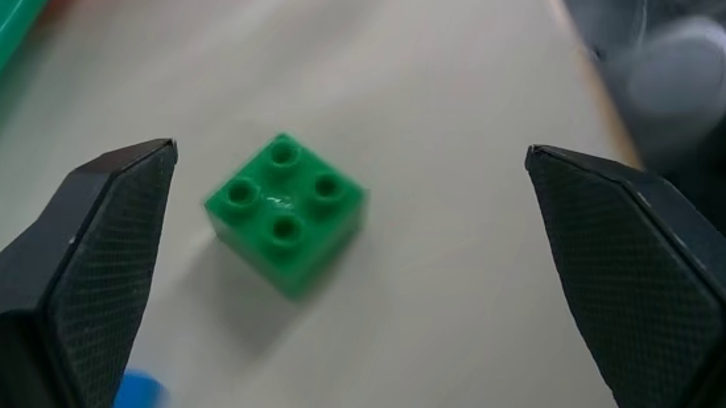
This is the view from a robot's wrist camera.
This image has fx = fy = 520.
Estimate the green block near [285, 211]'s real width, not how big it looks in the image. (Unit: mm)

36 millimeters, roughly.

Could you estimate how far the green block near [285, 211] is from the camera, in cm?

About 14 centimeters from the camera.

